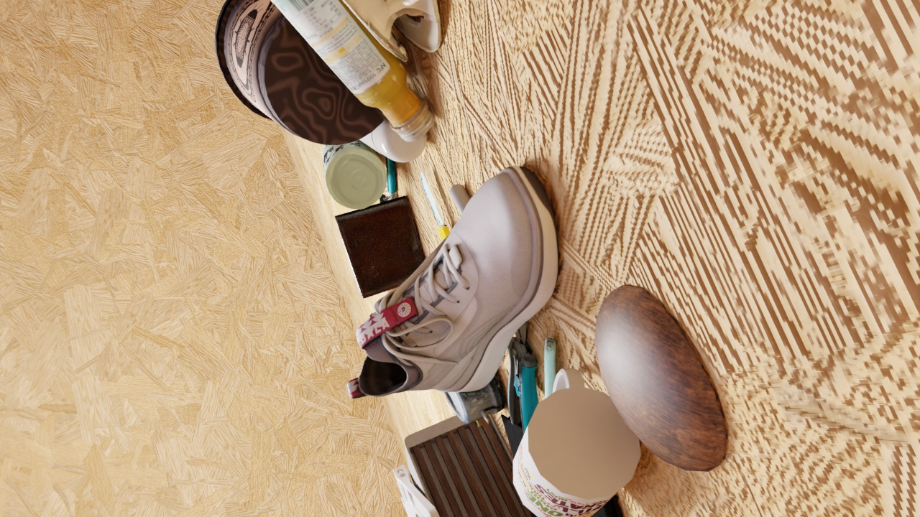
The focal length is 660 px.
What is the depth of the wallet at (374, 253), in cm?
88.1
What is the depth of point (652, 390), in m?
0.369
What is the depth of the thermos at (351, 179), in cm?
90.6
